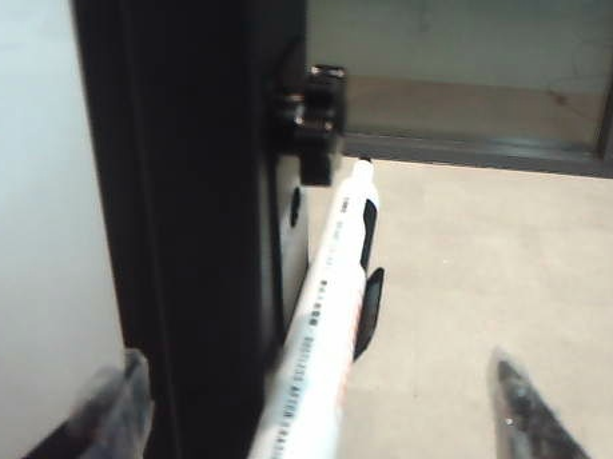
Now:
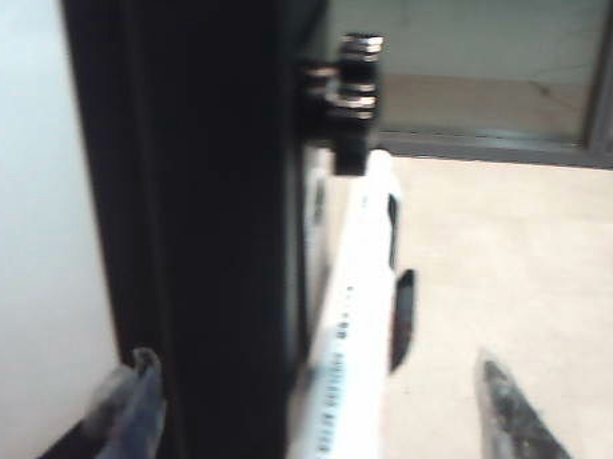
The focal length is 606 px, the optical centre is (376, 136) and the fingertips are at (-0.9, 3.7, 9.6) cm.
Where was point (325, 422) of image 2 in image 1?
[292, 394]
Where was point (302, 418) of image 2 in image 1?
[273, 390]
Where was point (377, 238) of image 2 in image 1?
[353, 239]
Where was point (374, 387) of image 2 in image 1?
[339, 367]
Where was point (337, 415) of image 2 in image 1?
[302, 388]
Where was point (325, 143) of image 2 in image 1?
[295, 157]
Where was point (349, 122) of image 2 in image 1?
[314, 141]
